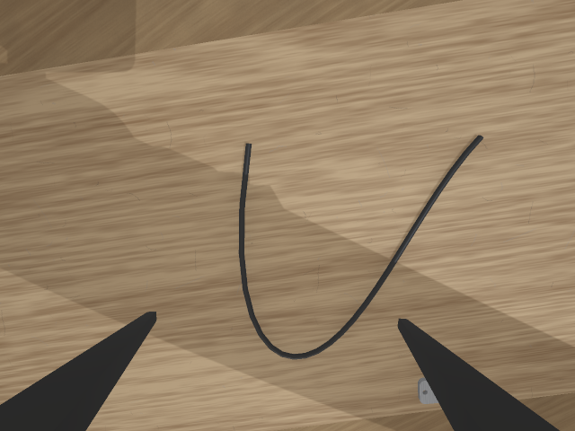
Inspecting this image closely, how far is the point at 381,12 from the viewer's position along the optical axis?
7.08 inches

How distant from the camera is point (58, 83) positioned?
187 millimetres

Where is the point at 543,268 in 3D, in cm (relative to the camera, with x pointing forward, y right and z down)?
(21.1, 18.3, 3.8)

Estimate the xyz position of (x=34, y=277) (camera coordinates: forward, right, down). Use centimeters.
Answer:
(21.2, -18.2, 4.4)

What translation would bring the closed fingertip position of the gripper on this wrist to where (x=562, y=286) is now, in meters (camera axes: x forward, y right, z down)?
(0.101, 0.203, 0.012)

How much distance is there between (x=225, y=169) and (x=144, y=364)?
16.2cm

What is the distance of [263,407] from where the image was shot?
232mm

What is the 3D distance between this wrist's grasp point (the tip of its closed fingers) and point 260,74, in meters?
0.150

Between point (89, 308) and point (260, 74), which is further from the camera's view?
point (89, 308)

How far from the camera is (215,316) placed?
0.714ft

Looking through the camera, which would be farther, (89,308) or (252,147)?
(89,308)

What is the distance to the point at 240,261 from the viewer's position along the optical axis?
0.206 meters

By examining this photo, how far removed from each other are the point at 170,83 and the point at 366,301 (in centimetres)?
19.8

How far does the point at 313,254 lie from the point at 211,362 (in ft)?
0.377

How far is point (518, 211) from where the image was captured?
7.98 inches

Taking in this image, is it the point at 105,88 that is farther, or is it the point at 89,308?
the point at 89,308

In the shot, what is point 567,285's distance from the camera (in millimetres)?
213

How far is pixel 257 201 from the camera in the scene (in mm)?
201

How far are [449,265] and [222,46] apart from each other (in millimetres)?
213

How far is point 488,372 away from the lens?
22.6 cm

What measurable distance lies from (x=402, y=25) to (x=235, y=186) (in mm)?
145

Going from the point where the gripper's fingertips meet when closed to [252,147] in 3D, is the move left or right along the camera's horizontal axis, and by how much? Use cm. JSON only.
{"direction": "left", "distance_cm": 2.0}

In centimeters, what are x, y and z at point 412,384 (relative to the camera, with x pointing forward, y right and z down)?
(22.8, 9.7, 13.2)

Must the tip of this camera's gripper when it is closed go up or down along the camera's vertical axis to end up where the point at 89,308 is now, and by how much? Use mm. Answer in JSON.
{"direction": "down", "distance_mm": 29}

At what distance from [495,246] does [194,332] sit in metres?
0.227
